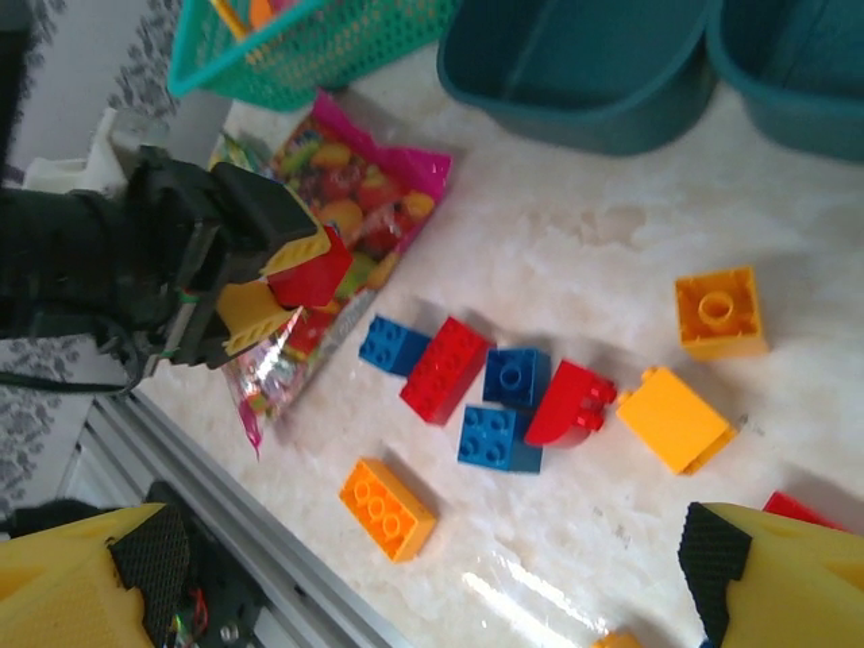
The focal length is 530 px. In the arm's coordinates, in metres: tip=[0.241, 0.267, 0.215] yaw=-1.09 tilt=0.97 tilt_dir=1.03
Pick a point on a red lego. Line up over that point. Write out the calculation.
Red lego: at (311, 274)
Spot straight below the gripper: (695, 517)
Offset right in the picture ~ -0.161 m
Offset up in the picture ~ 0.131 m
Picture right, in the arm's axes = (cos(yaw), sin(yaw)) = (cos(-1.09), sin(-1.09)) = (0.462, -0.887)
Picture up, in the arm's axes = (-sin(yaw), cos(yaw)) = (0.887, 0.462)
Move = offset right * picture right + offset up * picture up = -0.161 * (0.462, -0.887) + 0.131 * (0.887, 0.462) = (0.042, 0.203) m
Target = tip + move = (0.241, 0.267) + (0.042, 0.203) = (0.283, 0.470) m
Distance to move = sqrt(0.042**2 + 0.203**2) = 0.207 m
Already lined up (within 0.02 m)? 0.207 >= 0.02, so no
